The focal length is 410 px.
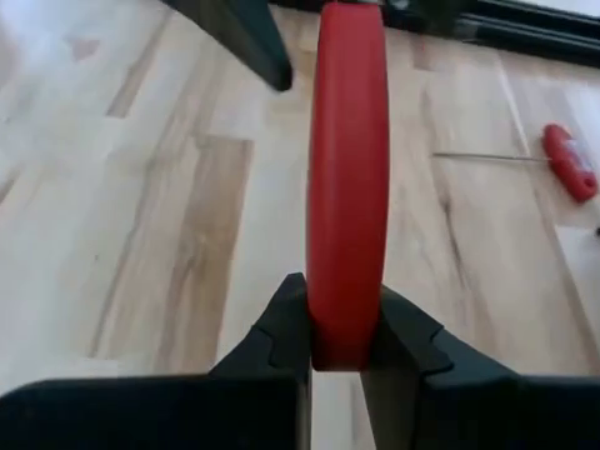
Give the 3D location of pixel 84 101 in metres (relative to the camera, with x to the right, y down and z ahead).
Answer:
(-0.152, -0.087, 0.283)

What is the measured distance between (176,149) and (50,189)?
79mm

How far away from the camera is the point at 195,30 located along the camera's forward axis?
13.90 inches

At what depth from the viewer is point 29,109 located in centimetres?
27.1

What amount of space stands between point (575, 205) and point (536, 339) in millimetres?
128

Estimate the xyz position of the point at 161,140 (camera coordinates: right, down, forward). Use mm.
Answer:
(-94, -57, 275)

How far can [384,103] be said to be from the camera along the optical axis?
2.89 inches

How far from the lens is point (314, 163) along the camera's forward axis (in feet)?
0.243

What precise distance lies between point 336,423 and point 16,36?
35.8 cm

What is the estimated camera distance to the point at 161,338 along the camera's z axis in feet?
0.658

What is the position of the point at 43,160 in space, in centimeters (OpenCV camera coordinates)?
(-15.9, -4.0, 25.0)

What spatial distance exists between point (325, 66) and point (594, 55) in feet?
1.598

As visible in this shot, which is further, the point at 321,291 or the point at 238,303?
the point at 238,303

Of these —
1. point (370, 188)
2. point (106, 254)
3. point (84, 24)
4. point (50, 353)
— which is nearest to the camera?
point (370, 188)

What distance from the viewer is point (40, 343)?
19.0 centimetres

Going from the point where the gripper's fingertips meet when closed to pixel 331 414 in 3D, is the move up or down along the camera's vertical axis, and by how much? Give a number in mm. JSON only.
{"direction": "down", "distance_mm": 72}

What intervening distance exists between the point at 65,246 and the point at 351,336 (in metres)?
0.198

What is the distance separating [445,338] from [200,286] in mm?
169

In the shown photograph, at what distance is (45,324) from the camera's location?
19.5cm

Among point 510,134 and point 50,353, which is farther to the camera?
point 510,134

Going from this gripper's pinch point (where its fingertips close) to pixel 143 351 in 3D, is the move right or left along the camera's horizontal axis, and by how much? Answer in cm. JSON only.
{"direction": "left", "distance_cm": 8.7}

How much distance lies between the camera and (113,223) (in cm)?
23.3

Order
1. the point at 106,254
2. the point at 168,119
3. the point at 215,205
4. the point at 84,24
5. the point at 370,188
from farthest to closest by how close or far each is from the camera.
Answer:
the point at 84,24 > the point at 168,119 > the point at 215,205 > the point at 106,254 > the point at 370,188

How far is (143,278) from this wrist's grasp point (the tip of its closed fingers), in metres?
0.144

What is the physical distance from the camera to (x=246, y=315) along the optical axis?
0.214 meters

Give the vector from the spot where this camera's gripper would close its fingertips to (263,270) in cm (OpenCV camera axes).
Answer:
(-3.2, 0.7, 12.1)

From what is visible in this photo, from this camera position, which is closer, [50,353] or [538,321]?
[50,353]
